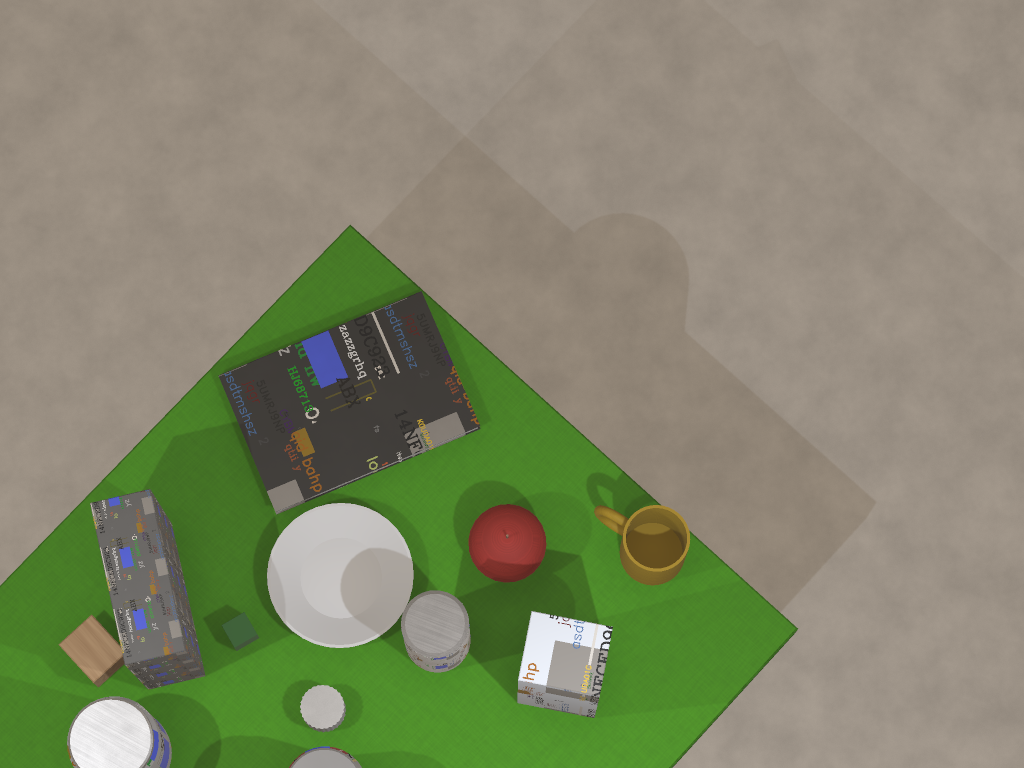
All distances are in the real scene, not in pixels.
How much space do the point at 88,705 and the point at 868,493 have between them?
1.181 m

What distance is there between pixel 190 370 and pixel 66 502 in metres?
0.221

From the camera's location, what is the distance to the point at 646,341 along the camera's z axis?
12.539ft

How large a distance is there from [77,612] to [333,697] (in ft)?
0.910

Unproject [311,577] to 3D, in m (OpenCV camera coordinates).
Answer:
(-0.202, 0.195, 3.134)

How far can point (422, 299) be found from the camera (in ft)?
10.449

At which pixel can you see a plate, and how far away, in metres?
(340, 575), 3.135 metres

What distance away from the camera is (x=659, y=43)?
3.905 m

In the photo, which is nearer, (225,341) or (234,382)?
(234,382)

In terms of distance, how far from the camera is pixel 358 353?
3.172 meters

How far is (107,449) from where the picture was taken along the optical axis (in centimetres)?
379.2

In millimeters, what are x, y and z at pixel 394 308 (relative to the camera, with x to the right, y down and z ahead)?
(-120, -77, 3183)

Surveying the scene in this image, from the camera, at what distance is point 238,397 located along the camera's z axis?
3163 millimetres

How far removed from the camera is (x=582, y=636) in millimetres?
2936

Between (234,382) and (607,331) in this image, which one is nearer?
(234,382)

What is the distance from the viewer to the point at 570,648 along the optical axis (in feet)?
9.624

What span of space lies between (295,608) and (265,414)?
201mm

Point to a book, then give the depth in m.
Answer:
[349,402], 3.161 m

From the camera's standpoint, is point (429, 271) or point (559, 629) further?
point (429, 271)
